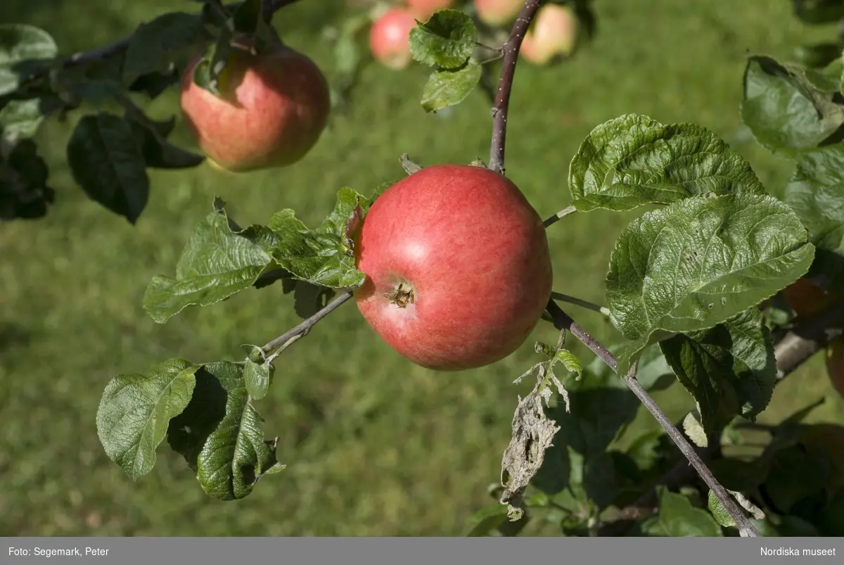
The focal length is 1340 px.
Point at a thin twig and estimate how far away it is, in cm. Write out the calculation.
Pixel: (659, 417)
Endpoints: (553, 300), (759, 534)
Apparent span = sqrt((759 - 553)**2 + (534 - 300)**2) = 312 px
True span ~ 11.1 cm
Distance = focal length * true span / apparent span = 1340 * 11.1 / 312 = 47.7 cm
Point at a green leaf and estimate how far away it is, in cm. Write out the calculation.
Pixel: (700, 265)
Endpoints: (609, 307), (798, 219)
Apparent span = sqrt((798 - 609)**2 + (307 - 219)**2) = 208 px
True span ~ 7.5 cm
Distance = focal length * true span / apparent span = 1340 * 7.5 / 208 = 48.3 cm
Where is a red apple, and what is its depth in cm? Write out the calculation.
Pixel: (452, 268)
Endpoints: (446, 164), (461, 369)
Apparent span = sqrt((461 - 446)**2 + (369 - 164)**2) = 206 px
True span ~ 7.7 cm
Distance = focal length * true span / apparent span = 1340 * 7.7 / 206 = 50.1 cm
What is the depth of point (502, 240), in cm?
49.9
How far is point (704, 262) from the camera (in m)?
0.487
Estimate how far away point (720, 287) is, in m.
0.477
